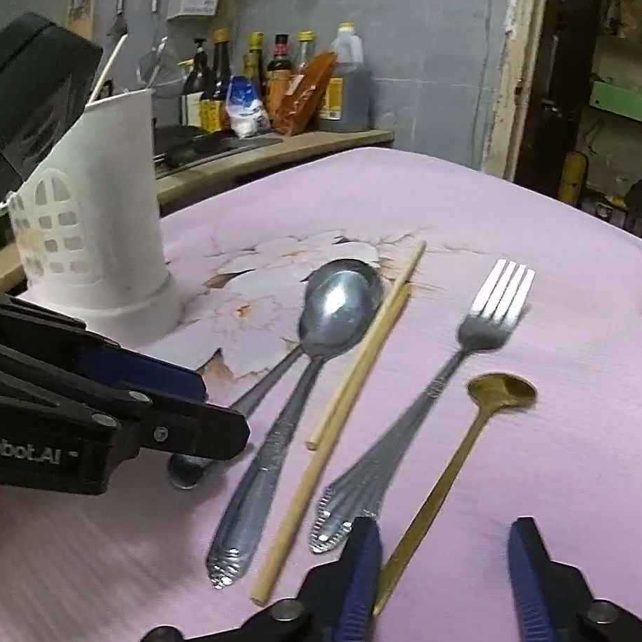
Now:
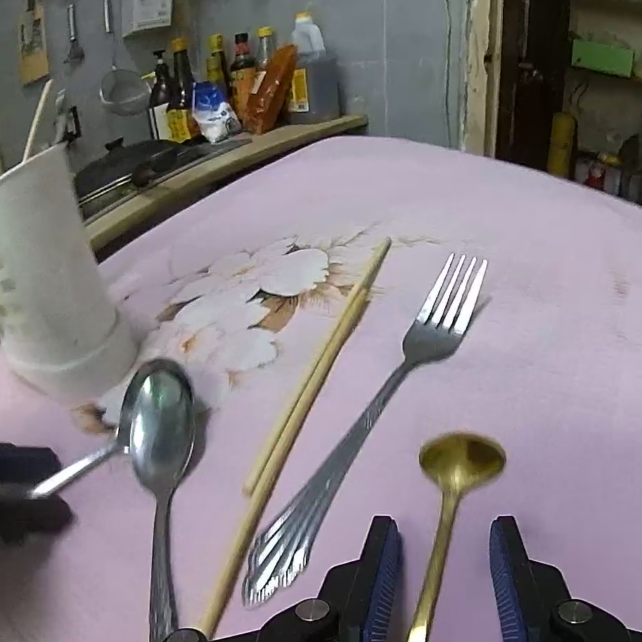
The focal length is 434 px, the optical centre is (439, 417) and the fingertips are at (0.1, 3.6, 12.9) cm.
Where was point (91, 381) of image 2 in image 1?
[137, 331]
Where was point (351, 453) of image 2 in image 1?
[421, 417]
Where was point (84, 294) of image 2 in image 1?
[144, 244]
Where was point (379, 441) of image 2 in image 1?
[443, 412]
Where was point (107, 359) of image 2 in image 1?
[156, 312]
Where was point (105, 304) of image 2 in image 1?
[160, 260]
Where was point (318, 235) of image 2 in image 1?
[366, 232]
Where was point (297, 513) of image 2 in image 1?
[367, 469]
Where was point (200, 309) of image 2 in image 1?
[253, 281]
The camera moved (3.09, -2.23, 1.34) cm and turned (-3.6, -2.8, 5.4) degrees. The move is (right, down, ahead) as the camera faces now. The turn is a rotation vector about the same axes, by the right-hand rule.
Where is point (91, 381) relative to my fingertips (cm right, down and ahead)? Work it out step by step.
Match in image 1: (137, 331)
Lens distortion: too large to triangulate
Depth ~ 17.5 cm
Right of the camera ~ -18.5 cm
Down from the camera ~ -1.9 cm
Offset = (right, down, depth) - fingertips = (-18.5, -1.9, 17.5) - (0.1, 3.6, 12.9) = (-18.6, -5.5, 4.6) cm
Is that point where the fingertips would close? no
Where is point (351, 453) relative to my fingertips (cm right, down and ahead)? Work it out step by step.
Match in image 1: (421, 417)
Lens distortion: small
Without the rotation = (421, 417) rotated by (3.6, 2.8, -5.4) degrees = (441, 390)
Shift in x = 441 - 351 = 90 px
Pixels from centre = 441 - 439 = 2 px
Depth = (focal length * move right - pixels from centre * move ahead) / shift = (434 * 3.09 - 2 * 1.34) / 90 = (1341.06 - 2.68) / 90 = 1338.38 / 90 = 14.9 cm
Right of the camera = (x - centre x) * depth / focal length = (351 - 439) * 14.9 / 434 = -3.0 cm
Down from the camera = (y - centre y) * depth / focal length = (453 - 417) * 14.9 / 434 = 1.2 cm
Offset = (right, down, depth) - fingertips = (-3.0, 1.2, 14.9) - (0.1, 3.6, 12.9) = (-3.1, -2.4, 2.0) cm
Is that point where the fingertips would close? no
